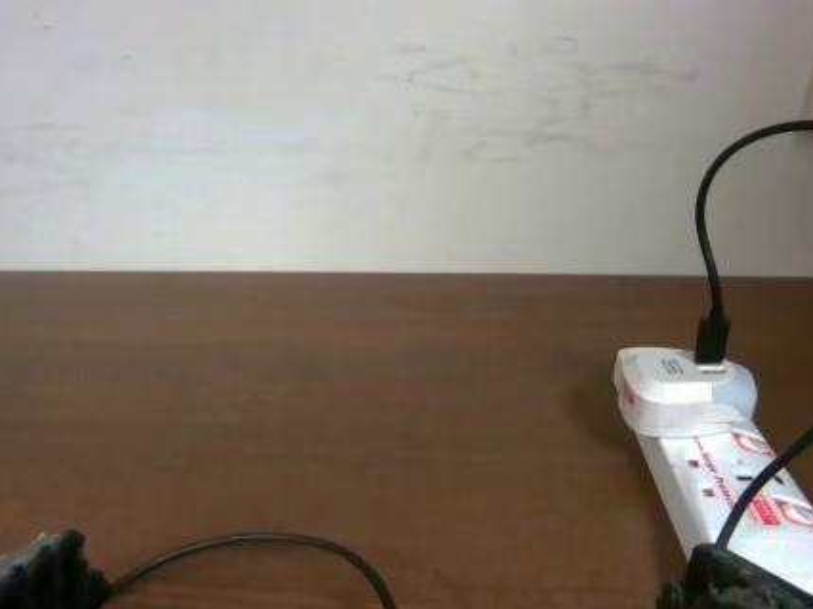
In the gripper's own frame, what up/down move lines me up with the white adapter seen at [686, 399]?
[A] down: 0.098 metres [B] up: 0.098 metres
A
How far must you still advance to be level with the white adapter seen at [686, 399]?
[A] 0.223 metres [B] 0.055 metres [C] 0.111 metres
A
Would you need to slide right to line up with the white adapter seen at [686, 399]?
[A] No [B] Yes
B
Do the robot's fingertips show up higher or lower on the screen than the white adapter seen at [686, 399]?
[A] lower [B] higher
A
